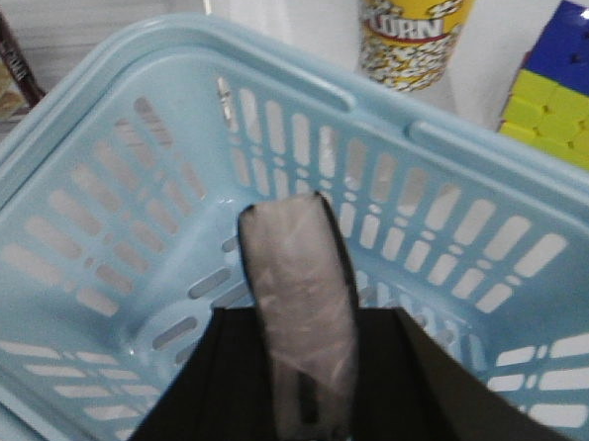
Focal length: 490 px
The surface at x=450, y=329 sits 14.8 in from the camera.
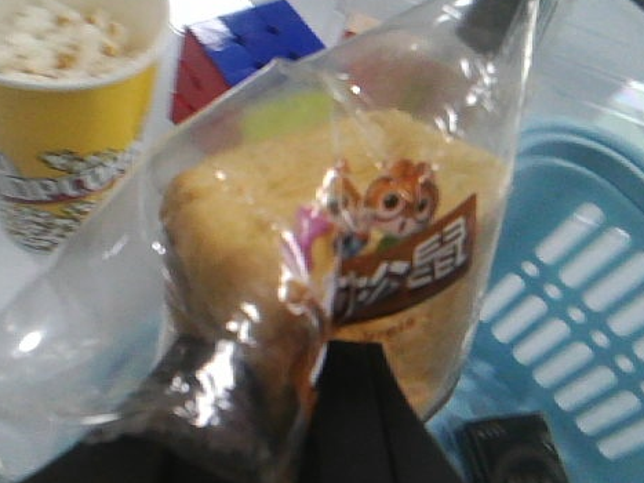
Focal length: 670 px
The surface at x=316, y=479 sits 3.2 in from the camera.
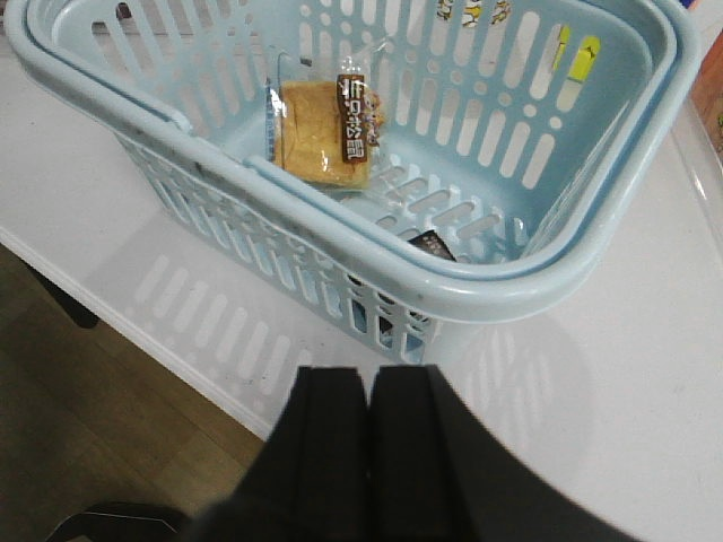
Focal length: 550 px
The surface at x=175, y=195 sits 14.9 in from the camera.
